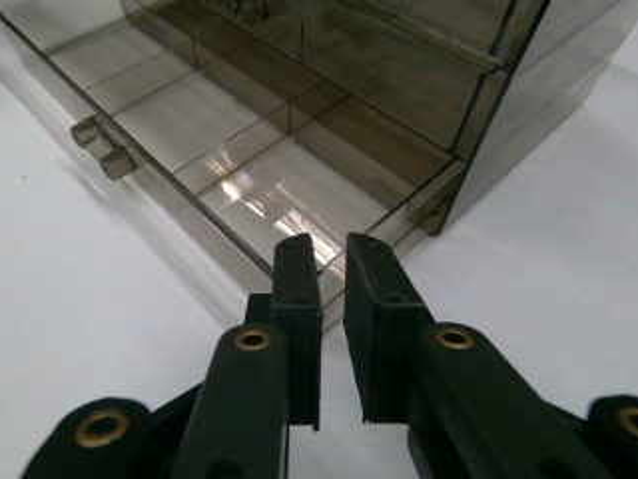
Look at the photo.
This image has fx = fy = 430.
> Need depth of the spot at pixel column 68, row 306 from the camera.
Roughly 147 millimetres
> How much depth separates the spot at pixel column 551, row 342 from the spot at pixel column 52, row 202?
Roughly 24 millimetres
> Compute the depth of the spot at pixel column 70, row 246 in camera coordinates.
Roughly 162 millimetres
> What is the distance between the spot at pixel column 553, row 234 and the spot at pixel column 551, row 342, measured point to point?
Roughly 49 millimetres
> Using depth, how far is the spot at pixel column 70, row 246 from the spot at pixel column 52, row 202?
Roughly 27 millimetres
